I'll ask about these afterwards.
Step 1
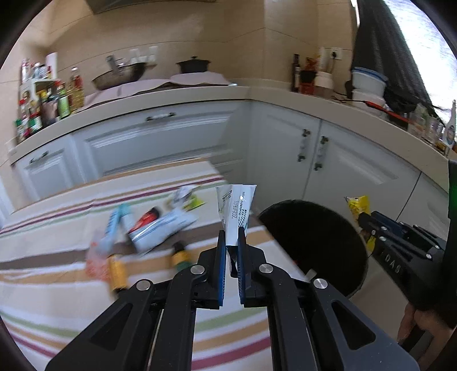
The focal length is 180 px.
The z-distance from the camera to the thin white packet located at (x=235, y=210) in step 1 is 12.5cm.
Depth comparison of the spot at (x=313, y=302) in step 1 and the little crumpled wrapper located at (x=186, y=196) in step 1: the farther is the little crumpled wrapper located at (x=186, y=196) in step 1.
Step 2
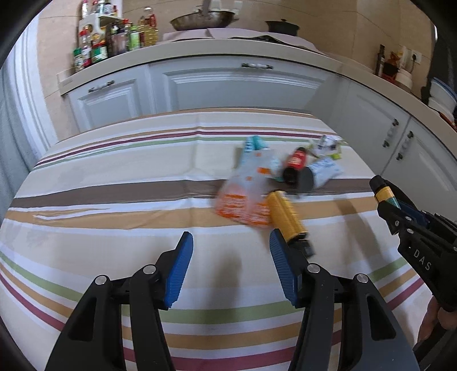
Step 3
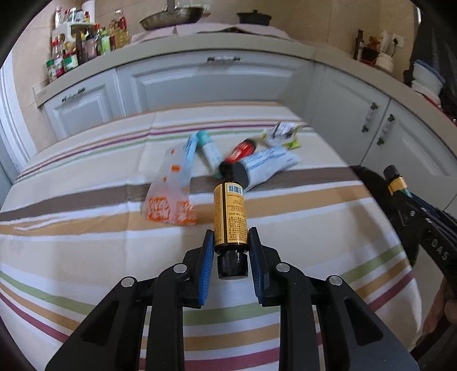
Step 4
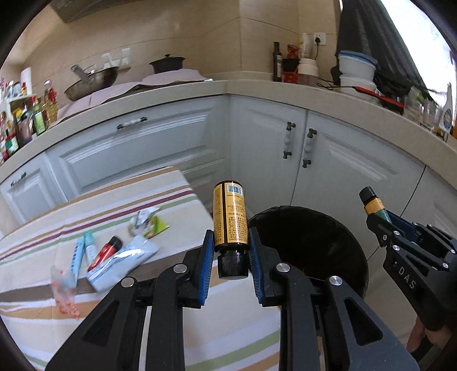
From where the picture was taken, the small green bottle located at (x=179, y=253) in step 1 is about 19.1cm away.
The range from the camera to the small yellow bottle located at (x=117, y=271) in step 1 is 15.9cm.
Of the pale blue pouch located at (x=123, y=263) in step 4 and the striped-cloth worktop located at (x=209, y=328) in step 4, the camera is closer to the striped-cloth worktop.
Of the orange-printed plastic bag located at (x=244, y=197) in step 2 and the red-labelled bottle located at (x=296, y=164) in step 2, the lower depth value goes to the orange-printed plastic bag.
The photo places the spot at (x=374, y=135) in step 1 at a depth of 29.9cm.
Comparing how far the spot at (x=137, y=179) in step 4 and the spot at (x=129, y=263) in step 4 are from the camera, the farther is the spot at (x=137, y=179) in step 4.
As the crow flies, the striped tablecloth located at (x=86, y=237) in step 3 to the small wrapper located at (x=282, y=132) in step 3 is 27.7cm.
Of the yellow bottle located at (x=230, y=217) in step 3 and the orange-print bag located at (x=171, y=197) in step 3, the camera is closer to the yellow bottle.
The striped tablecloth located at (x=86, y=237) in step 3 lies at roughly 13.3cm from the camera.
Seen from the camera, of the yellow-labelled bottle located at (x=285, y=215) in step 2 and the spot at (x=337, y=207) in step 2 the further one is the spot at (x=337, y=207) in step 2.
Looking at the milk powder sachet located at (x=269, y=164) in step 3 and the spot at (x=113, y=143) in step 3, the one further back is the spot at (x=113, y=143) in step 3.
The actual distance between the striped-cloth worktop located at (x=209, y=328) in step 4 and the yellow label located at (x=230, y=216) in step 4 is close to 12.0cm.
